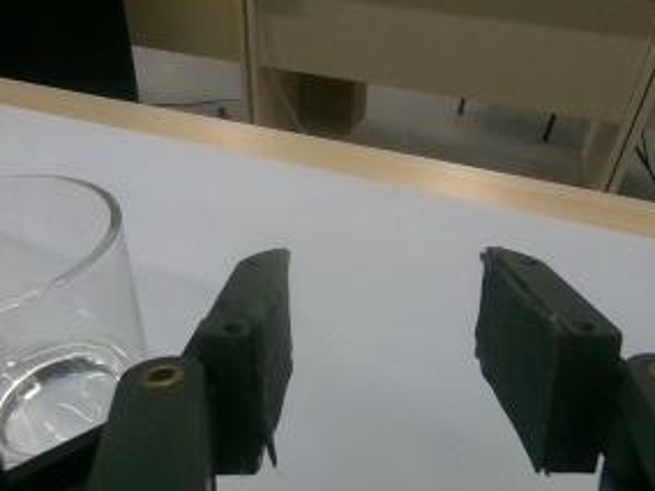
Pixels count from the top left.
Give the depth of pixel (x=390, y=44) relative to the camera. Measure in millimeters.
Approximately 1511 millimeters.
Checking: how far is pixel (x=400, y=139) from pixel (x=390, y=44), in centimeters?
Approximately 59.7 centimeters.
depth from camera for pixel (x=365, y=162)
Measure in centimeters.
Approximately 42.3 centimeters.
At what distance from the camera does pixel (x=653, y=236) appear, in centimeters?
Approximately 34.2 centimeters.
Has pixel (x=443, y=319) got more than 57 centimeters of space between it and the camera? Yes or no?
No.
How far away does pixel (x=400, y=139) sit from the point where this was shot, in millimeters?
Approximately 2074 millimeters.
